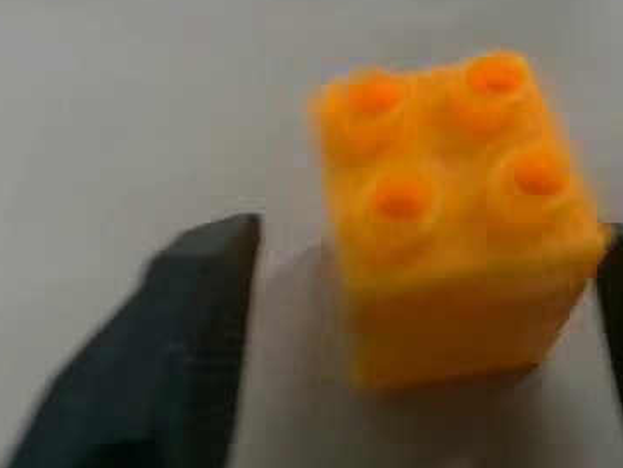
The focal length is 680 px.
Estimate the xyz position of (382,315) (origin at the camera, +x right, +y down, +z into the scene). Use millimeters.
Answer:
(9, 10, 86)

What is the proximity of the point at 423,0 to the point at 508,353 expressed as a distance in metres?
0.092

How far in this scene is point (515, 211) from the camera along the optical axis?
0.255ft

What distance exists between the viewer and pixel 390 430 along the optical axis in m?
0.100

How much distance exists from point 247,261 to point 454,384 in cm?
3.6

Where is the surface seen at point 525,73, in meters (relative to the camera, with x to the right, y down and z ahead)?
(0.029, -0.022, 0.090)

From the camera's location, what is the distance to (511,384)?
101mm

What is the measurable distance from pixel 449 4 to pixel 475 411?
0.315 ft

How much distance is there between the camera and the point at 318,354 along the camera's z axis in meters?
0.106

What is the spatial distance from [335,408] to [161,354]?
41 mm

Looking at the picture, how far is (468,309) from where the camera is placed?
8.7 centimetres

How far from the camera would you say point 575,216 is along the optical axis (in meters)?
0.079

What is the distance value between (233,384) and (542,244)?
0.042 m

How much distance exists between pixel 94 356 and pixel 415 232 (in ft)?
0.124

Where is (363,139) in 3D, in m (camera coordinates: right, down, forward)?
(0.007, -0.012, 0.087)

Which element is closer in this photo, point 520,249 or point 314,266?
point 520,249

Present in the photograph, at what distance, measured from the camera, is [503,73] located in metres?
0.091

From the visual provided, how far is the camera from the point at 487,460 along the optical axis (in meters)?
0.096

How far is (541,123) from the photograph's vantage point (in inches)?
3.43
